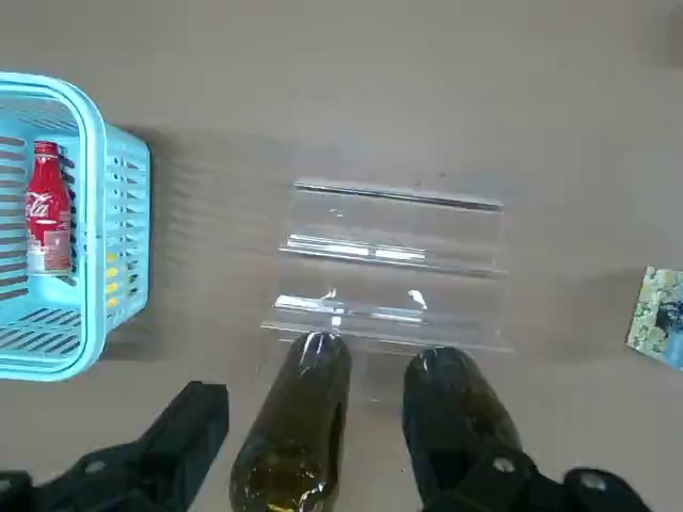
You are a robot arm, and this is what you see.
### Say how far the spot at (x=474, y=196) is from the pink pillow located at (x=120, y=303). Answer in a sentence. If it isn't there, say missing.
missing

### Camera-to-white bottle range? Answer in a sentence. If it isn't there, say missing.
missing

